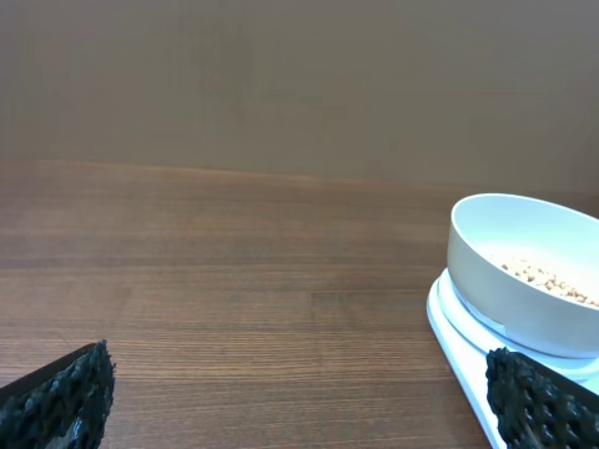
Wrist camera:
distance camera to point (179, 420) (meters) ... 0.26
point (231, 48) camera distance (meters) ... 0.53
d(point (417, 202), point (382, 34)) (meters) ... 0.24
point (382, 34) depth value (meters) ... 0.54
